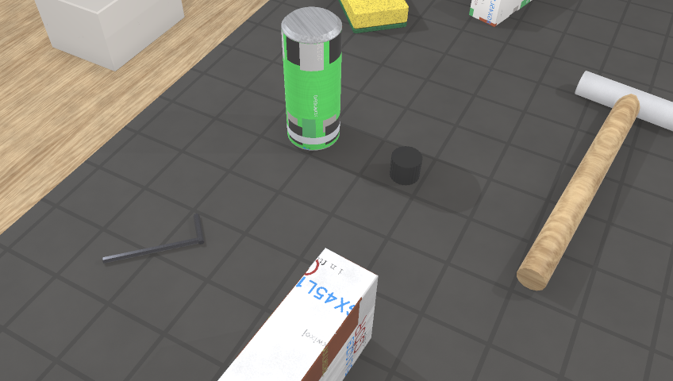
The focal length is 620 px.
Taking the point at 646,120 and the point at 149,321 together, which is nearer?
the point at 149,321

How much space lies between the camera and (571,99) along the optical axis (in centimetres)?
68.1

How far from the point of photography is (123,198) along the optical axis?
576 mm

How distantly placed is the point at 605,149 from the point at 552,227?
11.9cm

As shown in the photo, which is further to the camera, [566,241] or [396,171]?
[396,171]

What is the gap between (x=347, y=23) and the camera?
773mm

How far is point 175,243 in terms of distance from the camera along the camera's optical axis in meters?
0.54

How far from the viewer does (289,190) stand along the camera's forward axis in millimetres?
585

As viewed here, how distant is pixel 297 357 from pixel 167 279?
0.18m

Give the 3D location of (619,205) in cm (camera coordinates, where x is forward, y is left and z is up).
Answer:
(57.8, -26.3, -1.4)

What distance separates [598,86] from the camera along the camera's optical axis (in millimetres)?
660

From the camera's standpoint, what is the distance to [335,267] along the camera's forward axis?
422 millimetres

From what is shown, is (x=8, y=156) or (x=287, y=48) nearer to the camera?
(x=287, y=48)

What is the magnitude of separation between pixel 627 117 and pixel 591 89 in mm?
56

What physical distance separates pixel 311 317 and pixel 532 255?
0.694 feet

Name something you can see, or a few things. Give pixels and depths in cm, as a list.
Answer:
- hammer (590, 170): 57.3 cm
- can (312, 76): 54.8 cm
- cap (405, 165): 57.6 cm

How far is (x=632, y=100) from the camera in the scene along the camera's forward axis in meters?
0.64

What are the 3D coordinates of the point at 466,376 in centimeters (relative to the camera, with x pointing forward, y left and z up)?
(46.3, -9.7, -13.9)
